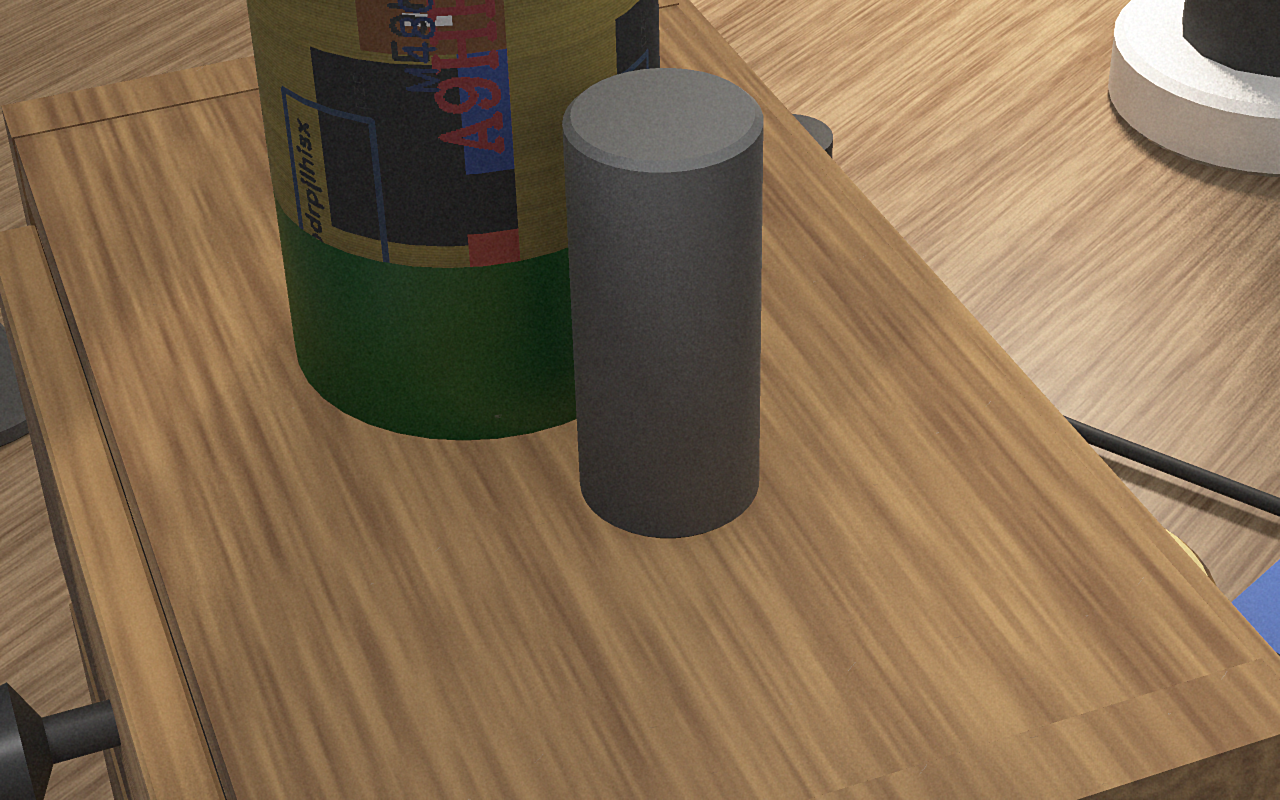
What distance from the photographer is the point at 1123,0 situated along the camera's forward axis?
3.677 ft

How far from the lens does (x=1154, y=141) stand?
100.5cm

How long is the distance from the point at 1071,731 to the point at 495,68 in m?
0.148

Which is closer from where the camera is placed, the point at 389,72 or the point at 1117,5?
the point at 389,72

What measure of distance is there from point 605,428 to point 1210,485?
457mm

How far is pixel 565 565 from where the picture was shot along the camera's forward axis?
16.16 inches

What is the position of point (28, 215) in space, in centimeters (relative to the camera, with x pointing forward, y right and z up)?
(54.9, -14.7, 4.4)

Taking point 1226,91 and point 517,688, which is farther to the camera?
point 1226,91

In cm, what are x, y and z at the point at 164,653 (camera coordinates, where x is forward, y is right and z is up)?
(42.1, -8.8, -4.7)

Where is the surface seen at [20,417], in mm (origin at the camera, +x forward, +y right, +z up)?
(853, -232, -7)

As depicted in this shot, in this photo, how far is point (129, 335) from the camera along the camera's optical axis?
0.471 m

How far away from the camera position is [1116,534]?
0.414 meters

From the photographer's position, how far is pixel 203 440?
44.2 centimetres

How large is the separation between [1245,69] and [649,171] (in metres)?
0.682

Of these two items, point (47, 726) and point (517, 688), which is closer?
point (517, 688)

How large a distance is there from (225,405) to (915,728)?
0.515ft

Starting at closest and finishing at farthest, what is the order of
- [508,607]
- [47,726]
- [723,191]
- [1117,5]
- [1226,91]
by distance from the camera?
[723,191]
[508,607]
[47,726]
[1226,91]
[1117,5]

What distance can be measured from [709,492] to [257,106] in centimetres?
19.2

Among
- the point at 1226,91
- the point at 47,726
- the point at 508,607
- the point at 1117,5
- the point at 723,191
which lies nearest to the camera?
the point at 723,191

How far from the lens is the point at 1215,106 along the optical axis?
3.194 feet

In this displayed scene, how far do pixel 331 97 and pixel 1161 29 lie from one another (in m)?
0.694

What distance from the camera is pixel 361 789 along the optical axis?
14.48 inches

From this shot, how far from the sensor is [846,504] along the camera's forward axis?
16.63 inches
